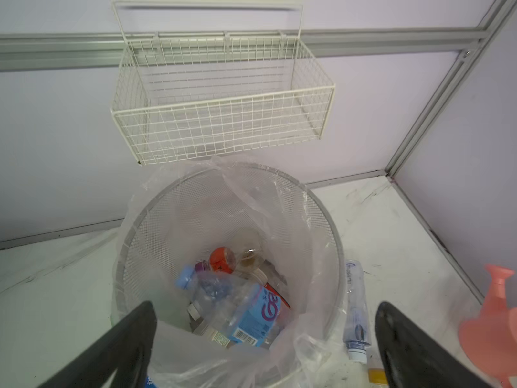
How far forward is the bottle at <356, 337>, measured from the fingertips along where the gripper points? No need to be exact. 19 centimeters
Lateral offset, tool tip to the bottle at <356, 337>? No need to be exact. right 17 centimeters
